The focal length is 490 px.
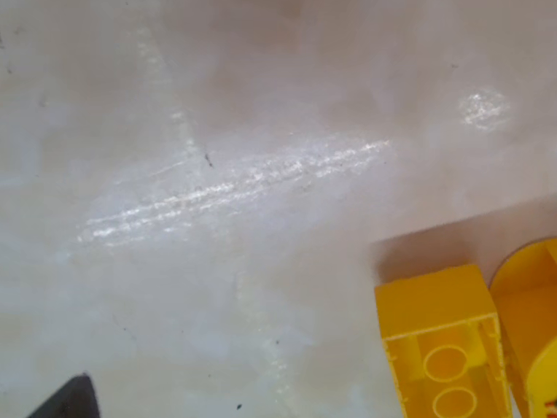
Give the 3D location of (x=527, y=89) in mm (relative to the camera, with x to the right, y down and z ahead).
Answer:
(67, -30, 122)

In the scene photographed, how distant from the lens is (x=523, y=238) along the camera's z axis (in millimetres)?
146

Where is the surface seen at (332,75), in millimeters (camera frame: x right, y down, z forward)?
(14, -33, 124)

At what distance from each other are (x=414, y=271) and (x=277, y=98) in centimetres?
6.8

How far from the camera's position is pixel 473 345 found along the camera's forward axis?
14.2 cm

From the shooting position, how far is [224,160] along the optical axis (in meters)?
0.14

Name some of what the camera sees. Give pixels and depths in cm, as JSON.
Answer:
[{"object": "yellow brick", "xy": [447, 361], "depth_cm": 14.3}]

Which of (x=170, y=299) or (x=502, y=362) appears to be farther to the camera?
(x=170, y=299)

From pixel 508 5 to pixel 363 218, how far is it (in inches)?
2.68

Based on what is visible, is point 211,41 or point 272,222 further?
point 272,222

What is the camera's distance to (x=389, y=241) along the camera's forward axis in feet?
0.49

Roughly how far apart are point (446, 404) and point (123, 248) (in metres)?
0.11

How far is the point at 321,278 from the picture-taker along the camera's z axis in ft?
0.52

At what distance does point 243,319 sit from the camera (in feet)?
0.55

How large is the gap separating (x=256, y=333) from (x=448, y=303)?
0.211 ft

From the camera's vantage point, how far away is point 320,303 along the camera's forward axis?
6.43 inches

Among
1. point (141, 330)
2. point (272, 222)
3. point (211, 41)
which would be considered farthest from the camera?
point (141, 330)

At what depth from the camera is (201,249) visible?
6.11 inches
